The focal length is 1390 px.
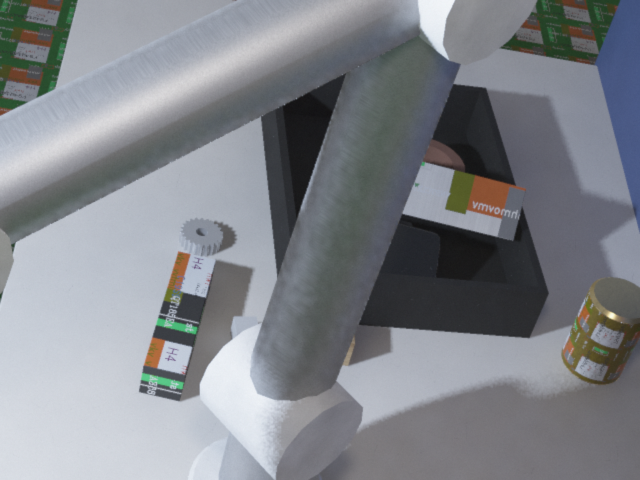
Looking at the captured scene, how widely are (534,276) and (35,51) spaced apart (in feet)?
6.737

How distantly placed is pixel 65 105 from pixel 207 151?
880mm

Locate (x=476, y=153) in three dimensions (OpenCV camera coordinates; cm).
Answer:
(21.1, -11.7, 187.9)

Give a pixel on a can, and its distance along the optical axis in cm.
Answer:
[604,331], 155.8 cm

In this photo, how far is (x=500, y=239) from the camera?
5.749ft

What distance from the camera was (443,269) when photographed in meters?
1.707

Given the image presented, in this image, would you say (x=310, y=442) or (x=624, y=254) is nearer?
(x=310, y=442)

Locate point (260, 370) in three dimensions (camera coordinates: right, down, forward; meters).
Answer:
(-0.052, 0.115, 1.226)

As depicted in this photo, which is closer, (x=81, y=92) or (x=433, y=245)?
(x=81, y=92)

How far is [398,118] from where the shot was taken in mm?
1044

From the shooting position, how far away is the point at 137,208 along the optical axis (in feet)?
5.511

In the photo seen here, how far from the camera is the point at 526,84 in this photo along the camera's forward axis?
206.3 cm

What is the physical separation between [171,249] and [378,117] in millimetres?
640

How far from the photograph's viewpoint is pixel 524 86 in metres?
2.058

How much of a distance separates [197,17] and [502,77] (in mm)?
458

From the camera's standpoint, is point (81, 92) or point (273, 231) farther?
point (273, 231)

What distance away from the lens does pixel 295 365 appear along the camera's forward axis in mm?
1200

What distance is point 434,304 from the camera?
62.87 inches
